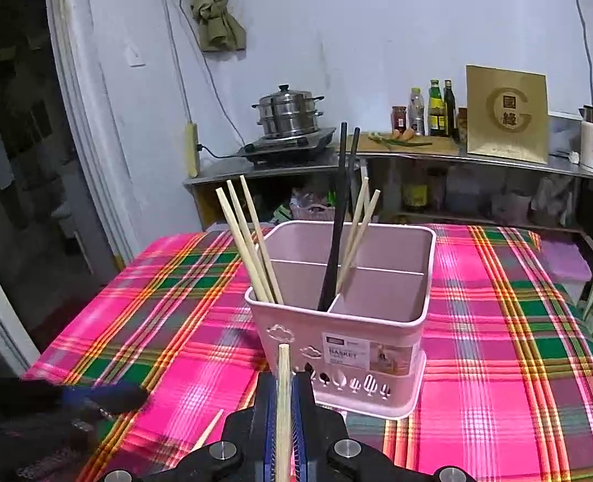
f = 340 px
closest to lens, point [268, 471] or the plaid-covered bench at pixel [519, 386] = Point [268, 471]
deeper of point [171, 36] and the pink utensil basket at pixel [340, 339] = Point [171, 36]
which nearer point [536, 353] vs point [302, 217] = Point [536, 353]
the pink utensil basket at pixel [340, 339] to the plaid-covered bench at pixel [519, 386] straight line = 19 cm
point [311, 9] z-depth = 133 cm
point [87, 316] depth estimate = 49 cm
